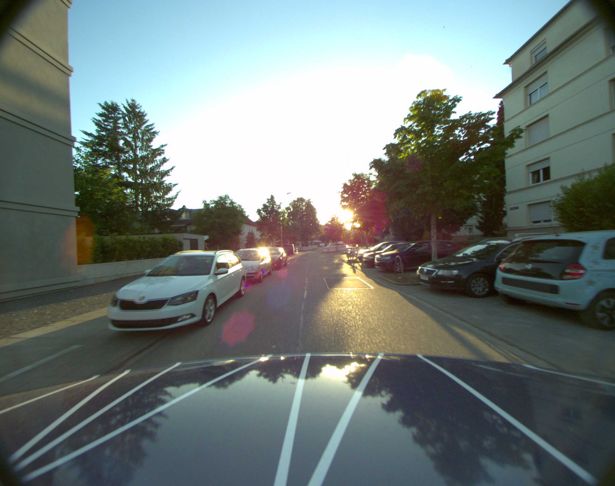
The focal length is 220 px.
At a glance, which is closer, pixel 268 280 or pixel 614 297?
pixel 614 297

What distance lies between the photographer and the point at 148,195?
2705cm

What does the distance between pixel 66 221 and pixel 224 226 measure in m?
20.9

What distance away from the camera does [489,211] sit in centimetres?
2228

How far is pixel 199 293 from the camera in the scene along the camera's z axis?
422 cm

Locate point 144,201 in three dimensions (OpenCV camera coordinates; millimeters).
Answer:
(-24627, -6598, 32347)

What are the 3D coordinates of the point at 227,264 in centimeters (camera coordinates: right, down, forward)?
(-223, 53, 595)

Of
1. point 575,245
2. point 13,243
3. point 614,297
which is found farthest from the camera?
point 13,243

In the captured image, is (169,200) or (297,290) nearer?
(297,290)

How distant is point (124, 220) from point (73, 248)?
15.6 metres

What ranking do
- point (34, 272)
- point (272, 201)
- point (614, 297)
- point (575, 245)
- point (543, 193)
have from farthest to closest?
point (272, 201) > point (543, 193) > point (34, 272) > point (575, 245) > point (614, 297)

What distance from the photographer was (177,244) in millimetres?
16092

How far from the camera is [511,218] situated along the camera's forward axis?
18.0 meters

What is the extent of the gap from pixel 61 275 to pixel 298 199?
64605mm

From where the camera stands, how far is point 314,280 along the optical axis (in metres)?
9.97

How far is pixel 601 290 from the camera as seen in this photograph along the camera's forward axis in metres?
3.30

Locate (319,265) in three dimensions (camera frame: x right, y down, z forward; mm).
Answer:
(850, 1564, 16525)

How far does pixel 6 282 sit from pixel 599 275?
14.6m

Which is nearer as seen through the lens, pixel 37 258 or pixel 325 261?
pixel 37 258

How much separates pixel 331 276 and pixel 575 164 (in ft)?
56.1

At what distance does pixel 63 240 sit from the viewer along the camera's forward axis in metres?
8.50

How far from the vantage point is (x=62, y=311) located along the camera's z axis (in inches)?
239

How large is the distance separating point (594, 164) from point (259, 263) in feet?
65.2
